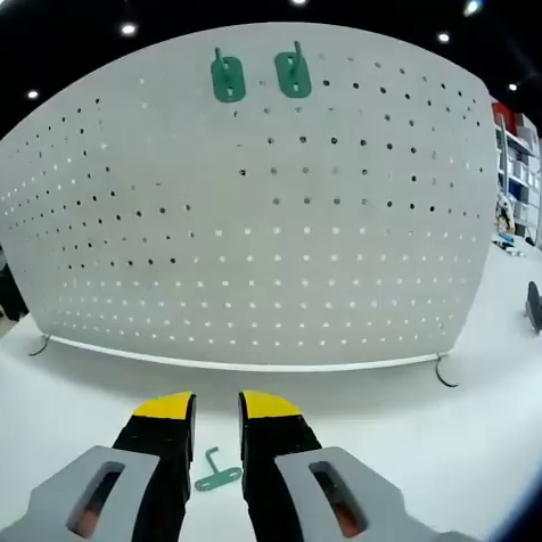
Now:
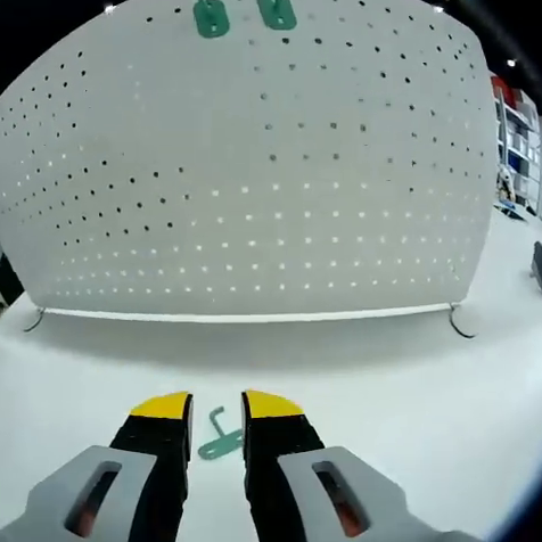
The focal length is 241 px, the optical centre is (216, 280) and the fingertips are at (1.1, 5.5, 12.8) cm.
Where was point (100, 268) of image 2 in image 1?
[103, 294]
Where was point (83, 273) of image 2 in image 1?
[85, 297]
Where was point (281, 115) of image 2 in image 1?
[287, 162]
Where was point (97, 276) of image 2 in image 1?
[99, 301]
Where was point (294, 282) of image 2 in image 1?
[289, 322]
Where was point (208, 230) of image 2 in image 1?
[210, 268]
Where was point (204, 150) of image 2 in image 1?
[210, 192]
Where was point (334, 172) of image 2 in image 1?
[334, 218]
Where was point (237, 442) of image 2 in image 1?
[229, 478]
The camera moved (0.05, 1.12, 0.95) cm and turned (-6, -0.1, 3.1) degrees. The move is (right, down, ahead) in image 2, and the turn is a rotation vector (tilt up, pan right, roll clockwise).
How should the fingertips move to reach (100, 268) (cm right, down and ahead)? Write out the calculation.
Match in image 1: (103, 294)
Lens distortion: small
Without the rotation = (103, 294) rotated by (6, 0.1, -3.1) degrees = (104, 275)
Parallax in y = 275 - 268 = 7 px, too small to triangulate
Depth by eye ≈ 27.5 cm
Right of the camera ≈ -14.4 cm
Down from the camera ≈ -1.6 cm
Offset = (right, down, depth) - fingertips = (-14.4, -1.6, 27.5) - (1.1, 5.5, 12.8) = (-15.5, -7.1, 14.7) cm
Is that point where the fingertips would close? no
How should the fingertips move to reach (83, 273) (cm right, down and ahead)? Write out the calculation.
Match in image 1: (85, 297)
Lens distortion: too large to triangulate
Depth by eye ≈ 28.8 cm
Right of the camera ≈ -17.8 cm
Down from the camera ≈ -0.9 cm
Offset = (right, down, depth) - fingertips = (-17.8, -0.9, 28.8) - (1.1, 5.5, 12.8) = (-18.9, -6.4, 16.0) cm
Is that point where the fingertips would close? no
